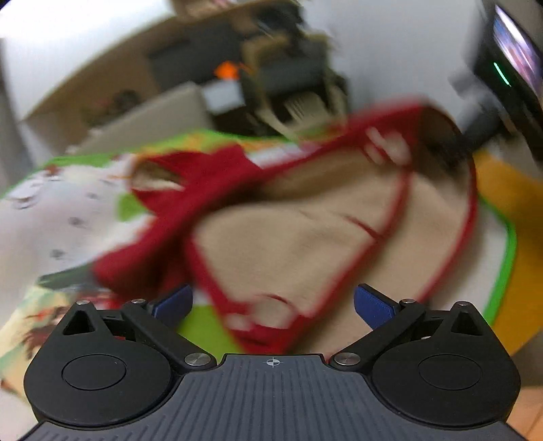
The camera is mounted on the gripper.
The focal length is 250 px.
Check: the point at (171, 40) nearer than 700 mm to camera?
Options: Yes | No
No
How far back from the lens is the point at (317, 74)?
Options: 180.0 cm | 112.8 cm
112.8 cm
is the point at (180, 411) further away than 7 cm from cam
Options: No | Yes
No
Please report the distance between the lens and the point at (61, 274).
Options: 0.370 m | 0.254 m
0.370 m
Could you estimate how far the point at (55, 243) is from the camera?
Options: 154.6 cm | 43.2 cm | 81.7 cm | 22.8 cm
43.2 cm
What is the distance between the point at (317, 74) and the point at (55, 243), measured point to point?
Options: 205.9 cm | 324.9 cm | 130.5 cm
130.5 cm
